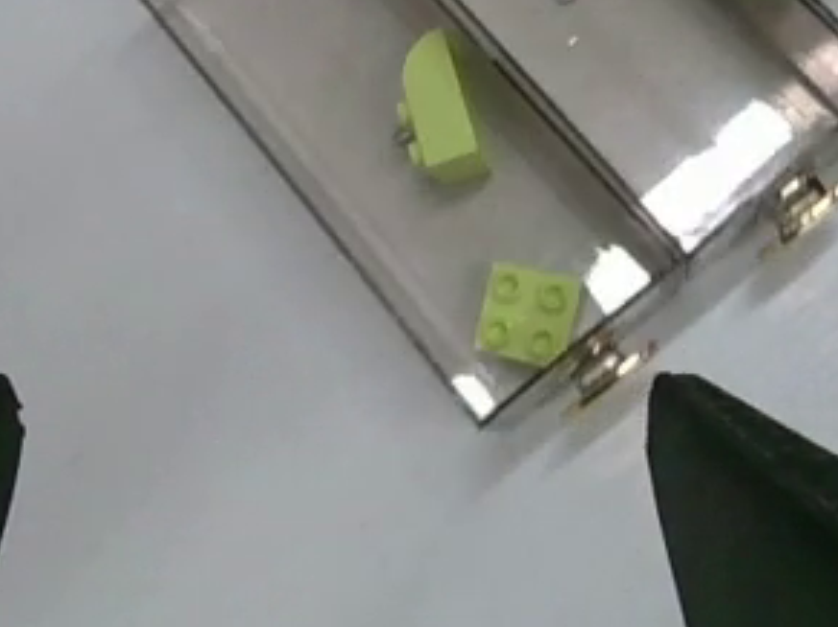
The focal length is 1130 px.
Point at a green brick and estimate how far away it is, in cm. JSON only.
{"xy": [528, 309], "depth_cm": 38.6}
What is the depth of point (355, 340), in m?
0.422
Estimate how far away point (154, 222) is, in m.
0.450
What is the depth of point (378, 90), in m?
0.434
